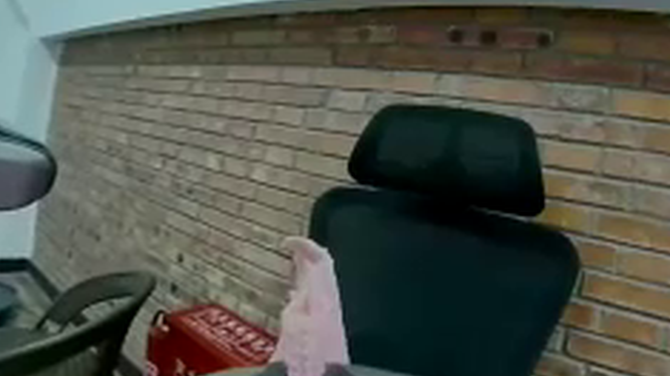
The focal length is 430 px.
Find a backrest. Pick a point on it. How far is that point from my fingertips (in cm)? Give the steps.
Where the fingertips would meet: pixel (277, 346), depth ≈ 10.7 cm
Backrest: pixel (457, 289), depth ≈ 79.7 cm
Forward = object depth - fingertip depth = 79.7 - 10.7 = 69.0 cm
Right of the fingertips ≈ 30.6 cm
Down from the fingertips ≈ 23.3 cm
Straight-line distance = √(forward² + right² + down²) = √(69.0² + 30.6² + 23.3²) = 79.0 cm
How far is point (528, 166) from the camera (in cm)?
71.5
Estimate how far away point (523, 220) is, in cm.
81.6
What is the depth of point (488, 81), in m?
0.939
